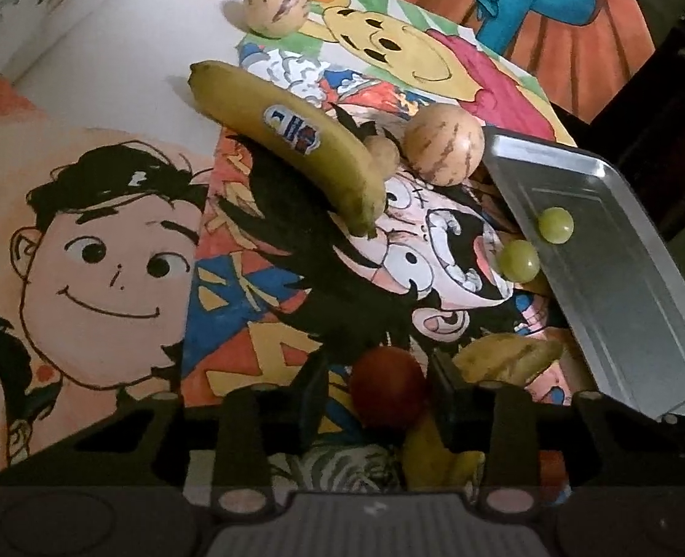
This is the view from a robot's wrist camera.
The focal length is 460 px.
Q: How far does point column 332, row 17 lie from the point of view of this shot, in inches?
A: 16 inches, roughly.
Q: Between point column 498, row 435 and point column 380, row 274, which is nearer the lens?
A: Point column 498, row 435 is the nearer one.
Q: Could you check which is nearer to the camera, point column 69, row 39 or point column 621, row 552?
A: Point column 621, row 552 is in front.
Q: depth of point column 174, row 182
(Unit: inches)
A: Depth: 8 inches.
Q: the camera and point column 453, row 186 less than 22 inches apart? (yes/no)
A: yes
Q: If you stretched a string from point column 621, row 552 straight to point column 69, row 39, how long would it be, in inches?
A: I get 13 inches.
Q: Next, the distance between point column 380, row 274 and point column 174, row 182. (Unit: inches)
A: My estimate is 4 inches.
